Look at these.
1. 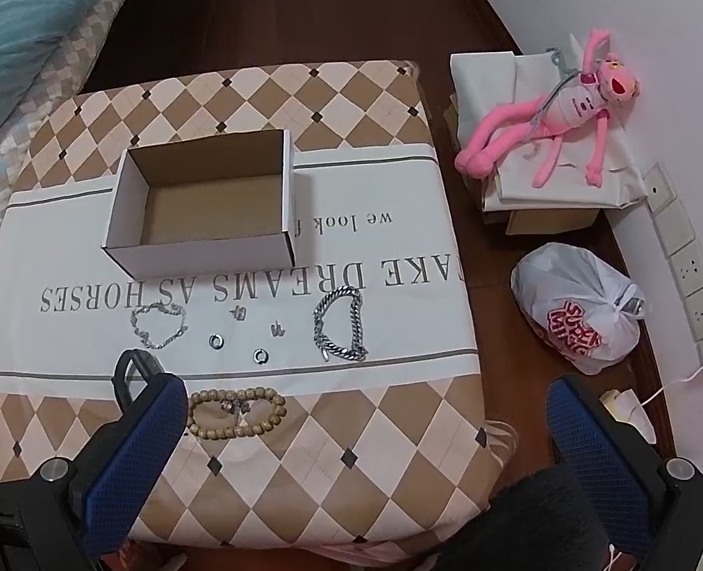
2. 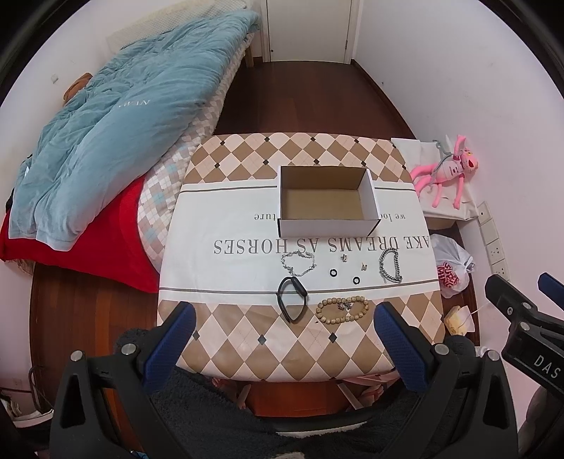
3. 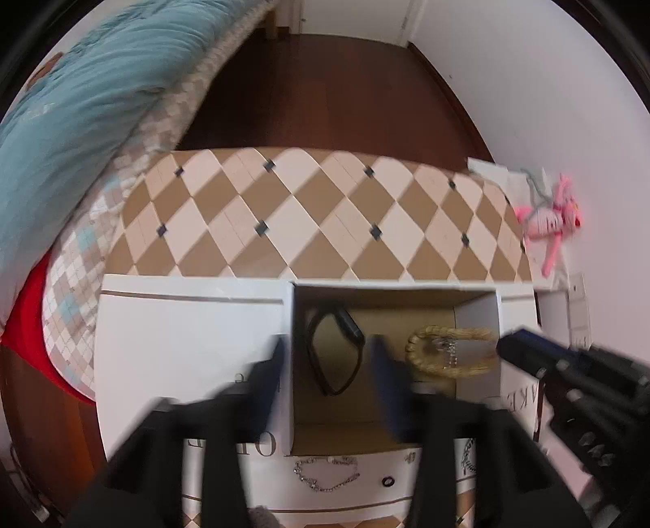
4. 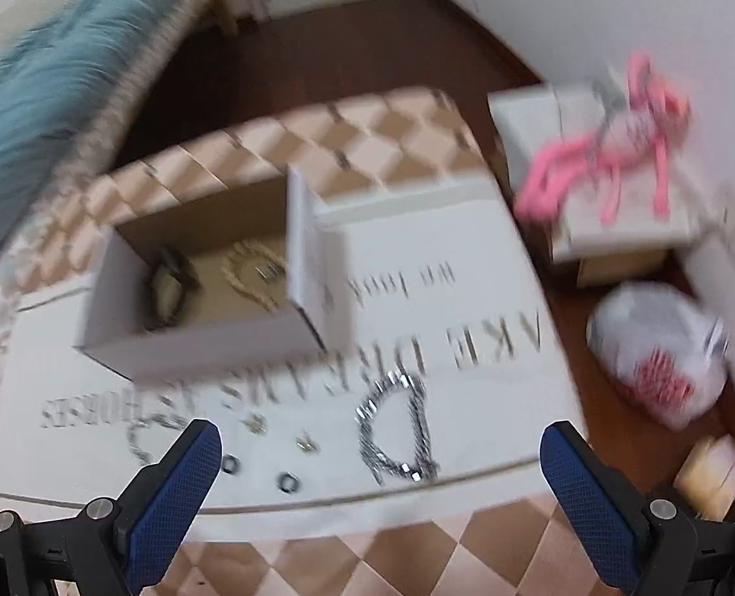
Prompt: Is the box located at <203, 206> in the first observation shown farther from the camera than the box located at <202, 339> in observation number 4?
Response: Yes

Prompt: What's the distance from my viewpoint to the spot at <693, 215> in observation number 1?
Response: Roughly 591 mm

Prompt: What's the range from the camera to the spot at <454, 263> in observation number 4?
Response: Roughly 302 mm

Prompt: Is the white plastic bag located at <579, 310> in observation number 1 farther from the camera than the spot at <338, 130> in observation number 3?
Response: No

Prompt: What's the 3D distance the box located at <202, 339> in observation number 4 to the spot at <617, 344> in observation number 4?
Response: Roughly 643 mm

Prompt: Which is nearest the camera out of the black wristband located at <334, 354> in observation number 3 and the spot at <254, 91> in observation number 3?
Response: The black wristband located at <334, 354> in observation number 3

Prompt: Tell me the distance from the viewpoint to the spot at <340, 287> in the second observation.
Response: Roughly 373 mm

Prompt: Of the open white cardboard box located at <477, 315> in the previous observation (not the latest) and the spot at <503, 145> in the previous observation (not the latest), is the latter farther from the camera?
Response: Yes

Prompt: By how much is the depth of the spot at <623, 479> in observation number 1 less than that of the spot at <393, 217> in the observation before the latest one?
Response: 202 mm

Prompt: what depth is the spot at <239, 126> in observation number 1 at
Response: Roughly 490 mm

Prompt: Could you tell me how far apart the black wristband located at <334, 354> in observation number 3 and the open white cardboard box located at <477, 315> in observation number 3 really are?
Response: Roughly 143 mm

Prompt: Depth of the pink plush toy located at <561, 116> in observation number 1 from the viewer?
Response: Roughly 764 mm

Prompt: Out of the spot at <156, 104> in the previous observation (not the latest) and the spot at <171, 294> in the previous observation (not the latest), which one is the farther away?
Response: The spot at <156, 104> in the previous observation (not the latest)

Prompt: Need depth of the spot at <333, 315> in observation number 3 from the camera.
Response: Roughly 225 mm

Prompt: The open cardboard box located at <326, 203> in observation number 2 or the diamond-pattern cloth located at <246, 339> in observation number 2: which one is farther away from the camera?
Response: The open cardboard box

